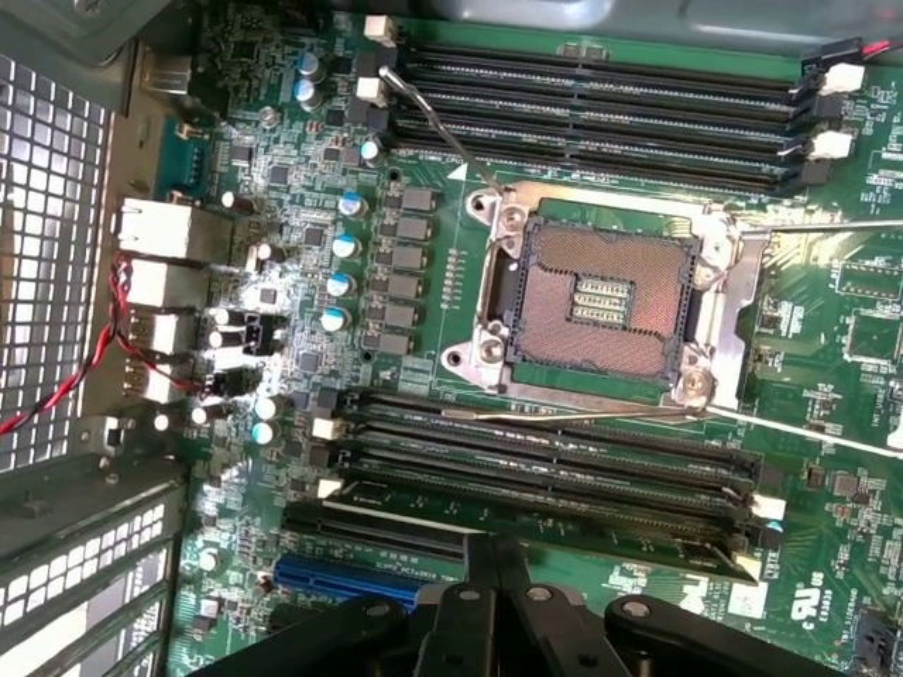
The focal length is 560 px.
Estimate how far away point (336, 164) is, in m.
0.204
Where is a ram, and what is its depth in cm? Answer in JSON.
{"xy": [593, 525], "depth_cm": 19.2}
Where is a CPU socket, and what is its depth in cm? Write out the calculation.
Pixel: (598, 302)
Endpoints: (518, 288), (687, 311)
Span in the image = √((687 - 518)² + (311 - 288)²) = 171 px
Actual span ≈ 5.8 cm
Depth = focal length × actual span / span in the image = 560 × 5.8 / 171 = 19.0 cm
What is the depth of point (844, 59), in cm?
17.2
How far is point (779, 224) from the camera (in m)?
0.187
